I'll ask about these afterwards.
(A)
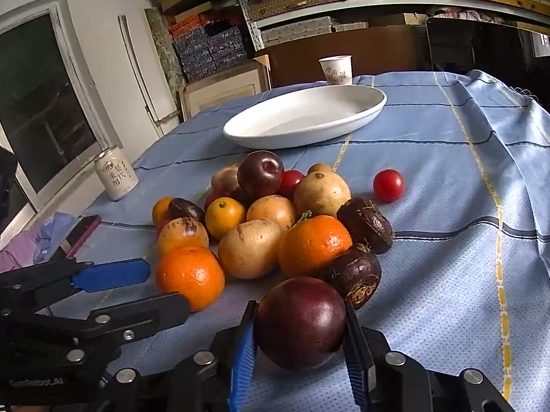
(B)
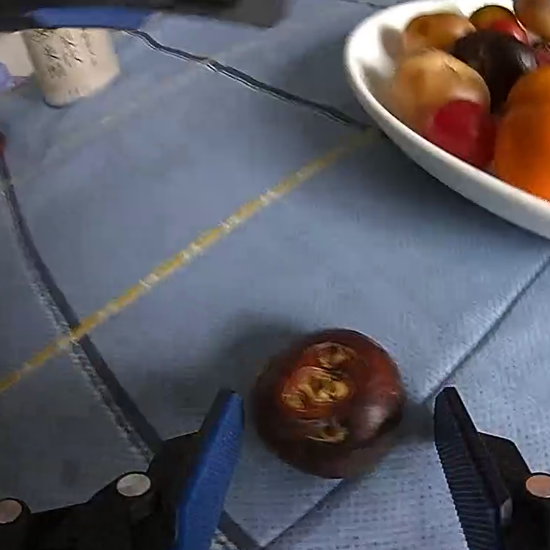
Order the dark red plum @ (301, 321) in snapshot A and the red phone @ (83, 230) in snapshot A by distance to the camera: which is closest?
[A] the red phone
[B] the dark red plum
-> B
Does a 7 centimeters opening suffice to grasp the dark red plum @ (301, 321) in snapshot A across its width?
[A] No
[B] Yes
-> B
